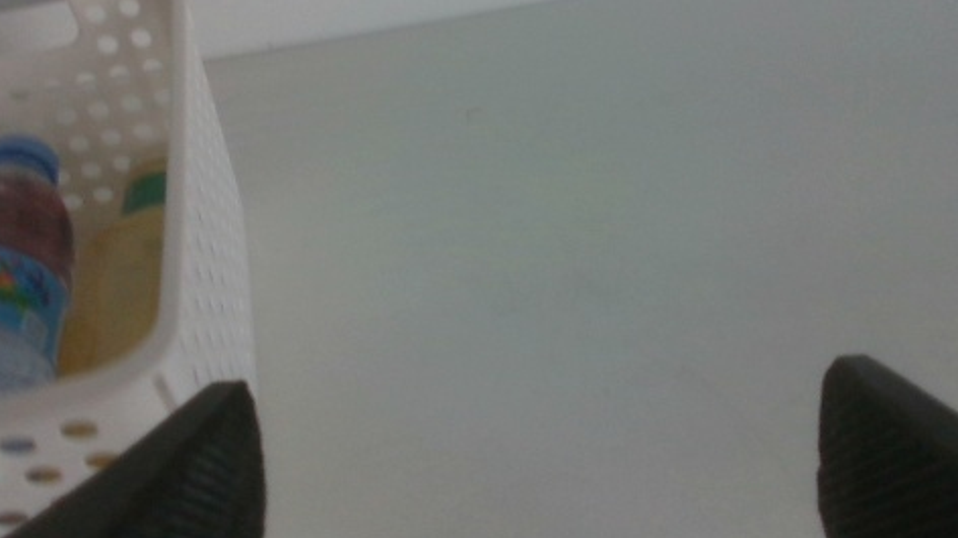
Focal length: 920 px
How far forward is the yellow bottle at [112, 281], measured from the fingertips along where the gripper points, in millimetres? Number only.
257
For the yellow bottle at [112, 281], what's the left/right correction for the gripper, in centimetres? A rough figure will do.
left by 18
